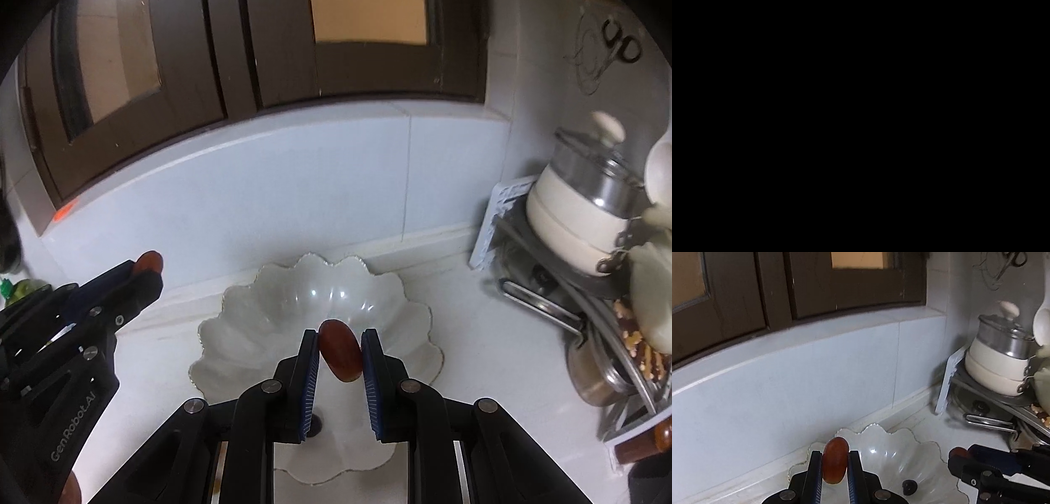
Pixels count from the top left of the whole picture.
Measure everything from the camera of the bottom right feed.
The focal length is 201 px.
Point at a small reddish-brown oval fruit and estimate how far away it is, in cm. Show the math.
Pixel: (835, 465)
Edges: (832, 484), (837, 436)
Span in the image = √((837 − 832)² + (484 − 436)²) = 48 px
True span ≈ 3.0 cm
Distance = focal length × true span ÷ span in the image = 201 × 3.0 ÷ 48 = 12.6 cm
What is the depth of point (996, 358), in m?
0.296
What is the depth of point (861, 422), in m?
0.407
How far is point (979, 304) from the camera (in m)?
0.414
